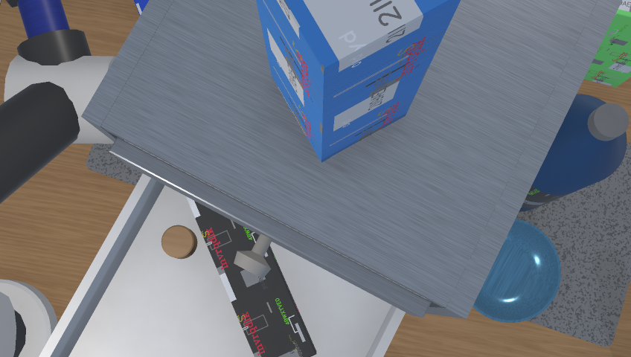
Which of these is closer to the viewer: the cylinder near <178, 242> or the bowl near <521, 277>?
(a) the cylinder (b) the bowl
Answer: a
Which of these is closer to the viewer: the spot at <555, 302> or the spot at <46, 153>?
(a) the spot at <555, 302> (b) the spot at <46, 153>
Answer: b
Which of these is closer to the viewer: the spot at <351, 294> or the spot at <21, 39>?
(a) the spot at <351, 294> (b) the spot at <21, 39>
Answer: a
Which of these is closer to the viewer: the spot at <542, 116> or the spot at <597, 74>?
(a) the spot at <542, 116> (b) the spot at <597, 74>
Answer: a
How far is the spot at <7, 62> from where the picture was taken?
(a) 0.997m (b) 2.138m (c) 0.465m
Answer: a
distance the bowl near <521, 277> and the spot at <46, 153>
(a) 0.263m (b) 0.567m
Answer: b
